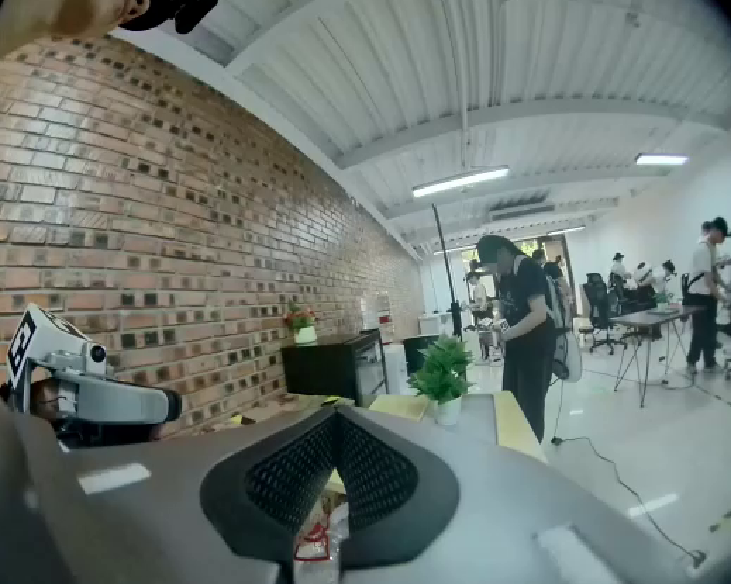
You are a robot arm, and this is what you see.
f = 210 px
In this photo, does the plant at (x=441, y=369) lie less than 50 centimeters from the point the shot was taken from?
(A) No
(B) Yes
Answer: A
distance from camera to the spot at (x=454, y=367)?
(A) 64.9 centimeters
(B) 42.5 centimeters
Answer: A
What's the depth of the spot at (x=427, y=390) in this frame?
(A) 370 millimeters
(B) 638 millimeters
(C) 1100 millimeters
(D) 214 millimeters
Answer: B
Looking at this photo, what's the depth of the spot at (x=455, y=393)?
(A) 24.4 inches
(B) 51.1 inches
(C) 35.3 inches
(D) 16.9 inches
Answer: A
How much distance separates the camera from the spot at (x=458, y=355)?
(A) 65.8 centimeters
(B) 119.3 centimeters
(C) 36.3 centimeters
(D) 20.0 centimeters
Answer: A
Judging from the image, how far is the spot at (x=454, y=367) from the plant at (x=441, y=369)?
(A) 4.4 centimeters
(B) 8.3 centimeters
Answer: A
